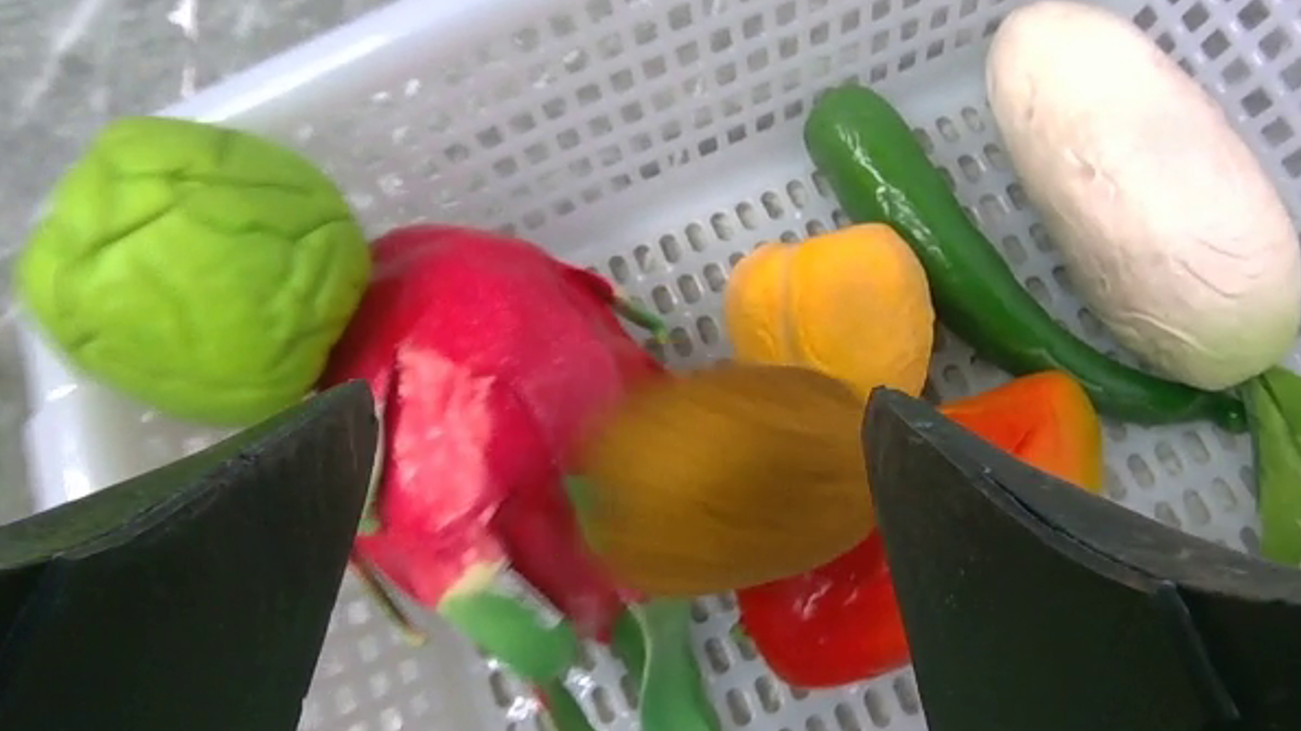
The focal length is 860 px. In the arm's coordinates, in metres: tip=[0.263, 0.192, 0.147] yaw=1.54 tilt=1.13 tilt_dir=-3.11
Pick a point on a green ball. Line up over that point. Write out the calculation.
Green ball: pixel (193, 265)
Where the gripper would land: (642, 433)
Gap right in the image ≈ -0.086 m
Gap up in the image ≈ 0.029 m
Image right, in the arm's axes = (cos(yaw), sin(yaw)) = (cos(1.54), sin(1.54)) = (0.031, 1.000)
Image up, in the arm's axes = (-sin(yaw), cos(yaw)) = (-1.000, 0.031)
Move = gap right × image right + gap up × image up = -0.086 × (0.031, 1.000) + 0.029 × (-1.000, 0.031) = (-0.032, -0.085) m
Target = tip + move = (0.263, 0.192) + (-0.032, -0.085) = (0.231, 0.107) m
Distance to move = √((-0.032)² + (-0.085)²) = 0.091 m
Lined up already (within 0.02 m)? 0.091 ≥ 0.02, so no
